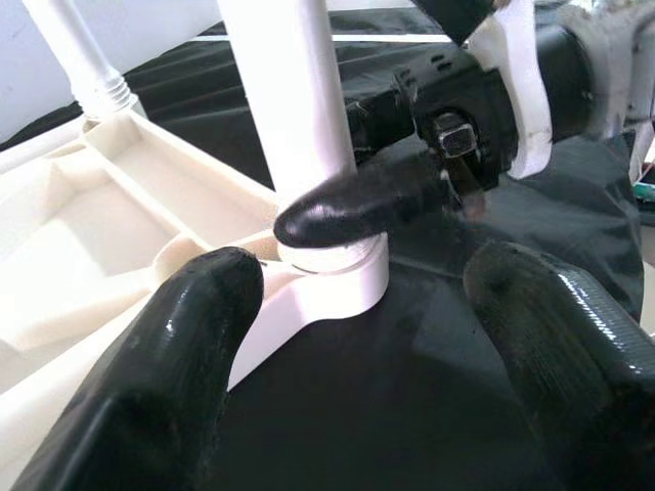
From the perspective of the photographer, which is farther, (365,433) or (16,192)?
(16,192)

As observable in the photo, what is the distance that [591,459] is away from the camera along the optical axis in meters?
0.062

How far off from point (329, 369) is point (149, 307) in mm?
136

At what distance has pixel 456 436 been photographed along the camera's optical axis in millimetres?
161

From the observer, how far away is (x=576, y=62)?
146 mm

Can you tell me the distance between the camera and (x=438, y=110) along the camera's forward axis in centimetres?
15.5

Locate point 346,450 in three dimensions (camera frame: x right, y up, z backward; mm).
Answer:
(5, -83, -167)

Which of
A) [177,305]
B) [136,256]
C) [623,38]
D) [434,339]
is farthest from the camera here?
[136,256]

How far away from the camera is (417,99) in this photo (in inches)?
6.35

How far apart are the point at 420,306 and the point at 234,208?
133 mm

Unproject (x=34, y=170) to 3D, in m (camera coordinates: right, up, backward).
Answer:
(-0.223, 0.057, -0.302)

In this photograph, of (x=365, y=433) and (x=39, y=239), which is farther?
(x=39, y=239)

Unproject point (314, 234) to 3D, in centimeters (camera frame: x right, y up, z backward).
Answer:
(-0.7, 0.4, -15.2)

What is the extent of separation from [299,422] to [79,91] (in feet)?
1.136

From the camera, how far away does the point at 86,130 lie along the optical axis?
0.346 metres

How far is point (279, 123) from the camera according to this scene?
0.474ft

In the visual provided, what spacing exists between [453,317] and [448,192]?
76 millimetres

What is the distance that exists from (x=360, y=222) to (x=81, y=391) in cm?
10.4

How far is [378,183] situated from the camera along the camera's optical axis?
0.148 metres

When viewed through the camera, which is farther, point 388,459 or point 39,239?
point 39,239

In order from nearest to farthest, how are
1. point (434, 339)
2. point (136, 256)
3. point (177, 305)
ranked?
point (177, 305) < point (434, 339) < point (136, 256)

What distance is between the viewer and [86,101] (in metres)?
0.358

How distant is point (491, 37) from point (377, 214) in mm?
72
